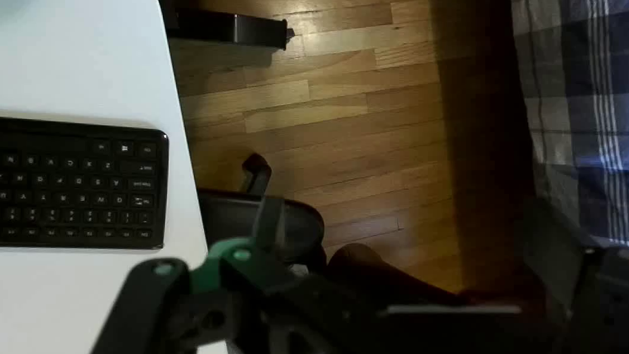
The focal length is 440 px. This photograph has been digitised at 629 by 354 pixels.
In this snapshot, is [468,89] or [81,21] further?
[468,89]

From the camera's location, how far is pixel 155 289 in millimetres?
101

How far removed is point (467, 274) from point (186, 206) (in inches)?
47.98

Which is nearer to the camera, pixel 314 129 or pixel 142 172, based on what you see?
pixel 142 172

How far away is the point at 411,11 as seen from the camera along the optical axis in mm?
1325

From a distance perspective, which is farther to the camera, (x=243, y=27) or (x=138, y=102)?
(x=243, y=27)

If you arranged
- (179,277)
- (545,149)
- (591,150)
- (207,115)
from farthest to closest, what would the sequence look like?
(207,115) > (545,149) > (591,150) > (179,277)

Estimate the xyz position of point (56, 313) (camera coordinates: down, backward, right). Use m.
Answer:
(0.157, -0.510, -0.297)

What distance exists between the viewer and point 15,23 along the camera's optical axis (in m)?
0.47

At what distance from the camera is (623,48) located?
846 mm

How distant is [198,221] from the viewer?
0.54 meters

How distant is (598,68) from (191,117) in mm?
992

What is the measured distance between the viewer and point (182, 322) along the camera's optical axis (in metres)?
0.11

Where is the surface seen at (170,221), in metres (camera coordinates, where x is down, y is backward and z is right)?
(0.053, -0.526, -0.172)

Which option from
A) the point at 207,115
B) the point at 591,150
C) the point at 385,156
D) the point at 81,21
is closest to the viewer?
the point at 81,21

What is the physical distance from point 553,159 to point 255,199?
2.567ft

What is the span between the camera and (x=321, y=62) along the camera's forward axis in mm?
1284

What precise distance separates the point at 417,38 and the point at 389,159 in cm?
38.1

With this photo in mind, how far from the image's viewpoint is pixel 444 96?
1.39 meters

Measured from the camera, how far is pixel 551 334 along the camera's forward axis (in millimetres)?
88

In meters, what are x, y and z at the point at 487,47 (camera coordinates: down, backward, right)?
(-0.417, -1.396, 0.555)

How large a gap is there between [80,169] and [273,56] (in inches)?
33.42

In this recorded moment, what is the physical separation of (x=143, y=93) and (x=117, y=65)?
0.04 m
